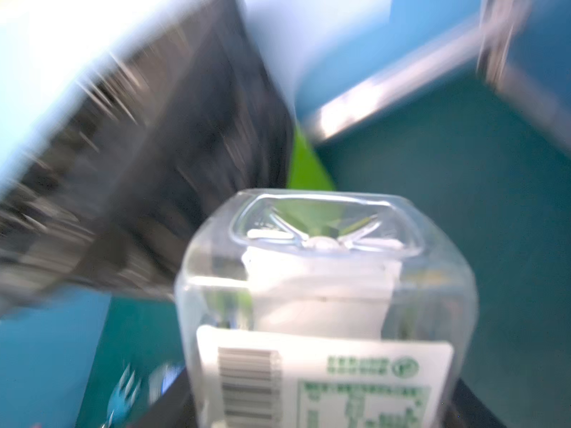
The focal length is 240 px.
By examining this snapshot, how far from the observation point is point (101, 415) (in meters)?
0.63

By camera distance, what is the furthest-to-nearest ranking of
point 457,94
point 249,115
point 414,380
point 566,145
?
1. point 457,94
2. point 566,145
3. point 249,115
4. point 414,380

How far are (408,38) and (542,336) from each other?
1.606 ft

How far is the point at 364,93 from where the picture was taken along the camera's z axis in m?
0.51

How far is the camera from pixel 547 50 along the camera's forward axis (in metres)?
0.35

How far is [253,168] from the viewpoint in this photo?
23.2 cm

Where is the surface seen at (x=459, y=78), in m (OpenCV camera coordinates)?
(0.381, -0.279, 0.482)

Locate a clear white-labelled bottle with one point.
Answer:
(326,296)

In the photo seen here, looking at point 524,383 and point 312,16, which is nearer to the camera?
point 524,383

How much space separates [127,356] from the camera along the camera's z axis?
670mm

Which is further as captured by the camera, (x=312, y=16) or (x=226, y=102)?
(x=312, y=16)

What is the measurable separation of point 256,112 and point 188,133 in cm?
9.4

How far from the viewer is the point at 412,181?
44.6 centimetres

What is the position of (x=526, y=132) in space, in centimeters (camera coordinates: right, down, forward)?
(41.1, -12.9, 36.9)

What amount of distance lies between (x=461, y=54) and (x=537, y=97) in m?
0.16

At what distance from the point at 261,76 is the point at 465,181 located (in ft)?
1.23

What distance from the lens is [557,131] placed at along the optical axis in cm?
34.8

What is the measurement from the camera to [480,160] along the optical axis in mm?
394
